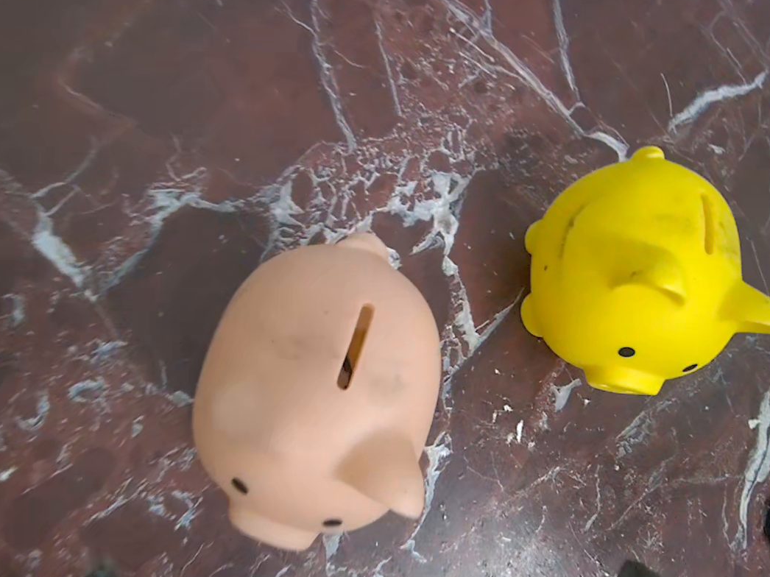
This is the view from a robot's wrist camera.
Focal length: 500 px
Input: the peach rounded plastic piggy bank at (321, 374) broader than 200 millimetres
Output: nope
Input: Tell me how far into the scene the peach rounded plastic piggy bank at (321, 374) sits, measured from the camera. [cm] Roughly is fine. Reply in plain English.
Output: From the viewpoint of this photo, the peach rounded plastic piggy bank at (321, 374) is 18 centimetres away.
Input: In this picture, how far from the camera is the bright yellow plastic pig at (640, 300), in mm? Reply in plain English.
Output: Looking through the camera, the bright yellow plastic pig at (640, 300) is about 231 millimetres away.
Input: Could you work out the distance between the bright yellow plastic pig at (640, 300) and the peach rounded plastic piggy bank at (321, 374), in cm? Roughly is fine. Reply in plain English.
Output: A string stretched from the bright yellow plastic pig at (640, 300) to the peach rounded plastic piggy bank at (321, 374) would measure 16 centimetres.
